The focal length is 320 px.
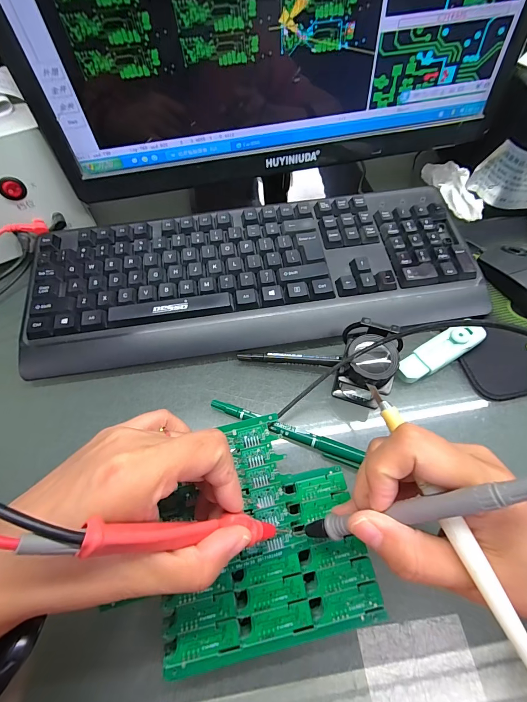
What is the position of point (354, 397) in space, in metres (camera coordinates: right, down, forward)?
(0.079, 0.040, 0.272)

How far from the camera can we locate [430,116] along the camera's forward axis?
32.0 cm

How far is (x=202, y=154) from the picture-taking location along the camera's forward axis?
308 millimetres

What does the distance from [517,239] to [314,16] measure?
1.000ft

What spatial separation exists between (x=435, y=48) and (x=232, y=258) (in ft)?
0.84

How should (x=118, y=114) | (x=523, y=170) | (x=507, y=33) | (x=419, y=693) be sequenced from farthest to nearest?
(x=118, y=114), (x=523, y=170), (x=507, y=33), (x=419, y=693)

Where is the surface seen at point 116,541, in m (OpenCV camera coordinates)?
(-0.057, 0.073, 0.121)

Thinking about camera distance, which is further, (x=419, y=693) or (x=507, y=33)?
(x=507, y=33)

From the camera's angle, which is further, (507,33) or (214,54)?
(507,33)

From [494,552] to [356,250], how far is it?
0.856ft

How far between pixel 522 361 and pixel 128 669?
0.38 metres

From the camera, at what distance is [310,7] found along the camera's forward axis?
0.24 m

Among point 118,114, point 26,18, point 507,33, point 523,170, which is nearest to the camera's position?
point 26,18

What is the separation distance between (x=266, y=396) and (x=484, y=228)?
326 mm

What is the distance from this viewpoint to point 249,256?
0.31m

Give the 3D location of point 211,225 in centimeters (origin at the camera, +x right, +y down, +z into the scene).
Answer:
(-5.4, -13.0, 32.5)

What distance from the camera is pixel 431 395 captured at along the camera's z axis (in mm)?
273

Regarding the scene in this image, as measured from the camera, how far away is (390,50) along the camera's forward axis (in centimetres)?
27.4

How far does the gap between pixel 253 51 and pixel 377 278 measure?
21.6cm

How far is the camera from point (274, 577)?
19.5 cm

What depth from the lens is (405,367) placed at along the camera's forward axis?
0.900 feet

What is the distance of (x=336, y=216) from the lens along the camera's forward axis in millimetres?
329
